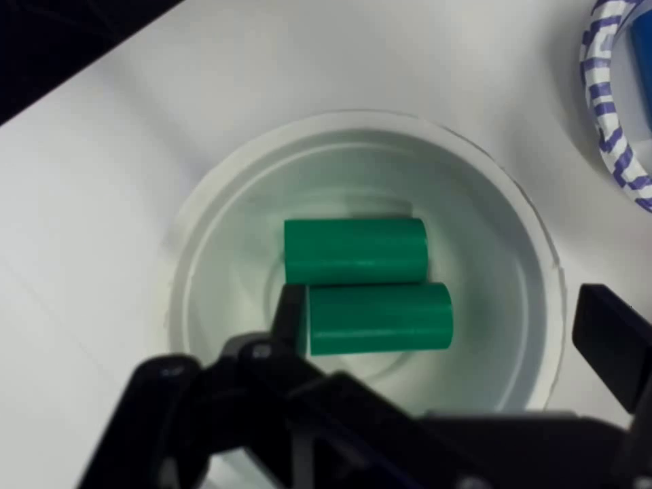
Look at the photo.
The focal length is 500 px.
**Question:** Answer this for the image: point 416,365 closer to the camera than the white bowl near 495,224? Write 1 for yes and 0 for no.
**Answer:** 0

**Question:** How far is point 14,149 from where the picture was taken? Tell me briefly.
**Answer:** It's roughly 0.227 m from the lens.

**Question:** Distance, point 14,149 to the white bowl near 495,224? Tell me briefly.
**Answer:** It's about 0.213 m.

